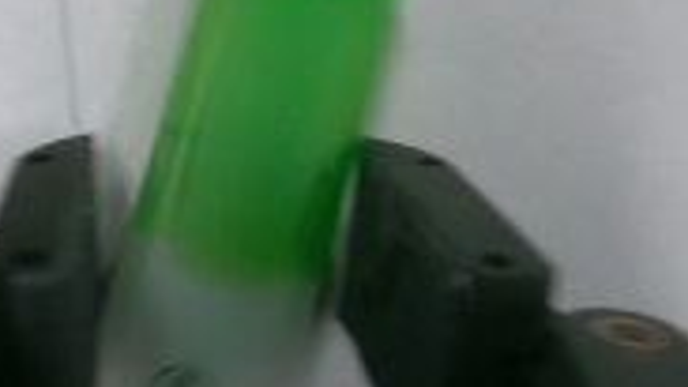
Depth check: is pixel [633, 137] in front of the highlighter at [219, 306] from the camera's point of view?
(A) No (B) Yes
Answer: A
